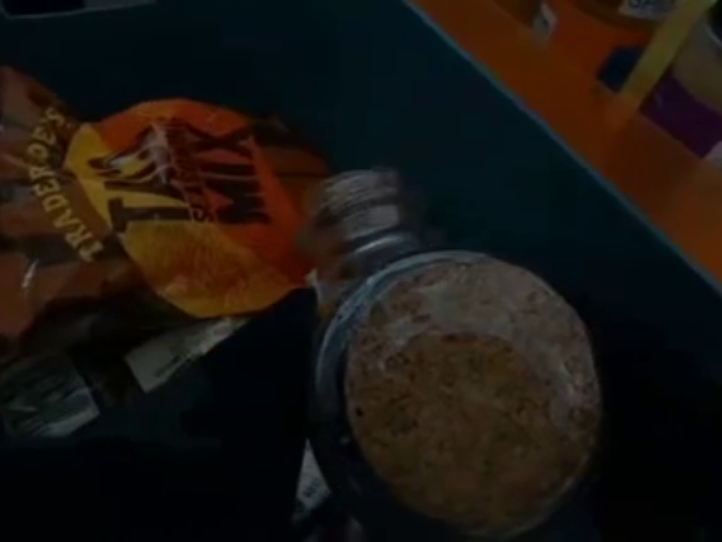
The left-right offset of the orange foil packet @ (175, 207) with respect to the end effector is six centimetres to the left.
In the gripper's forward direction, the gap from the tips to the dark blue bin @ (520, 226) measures four centimetres.
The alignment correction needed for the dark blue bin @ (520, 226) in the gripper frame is three centimetres to the right and zero centimetres up.
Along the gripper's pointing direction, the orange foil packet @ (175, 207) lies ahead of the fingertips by five centimetres.
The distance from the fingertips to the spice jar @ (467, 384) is four centimetres.
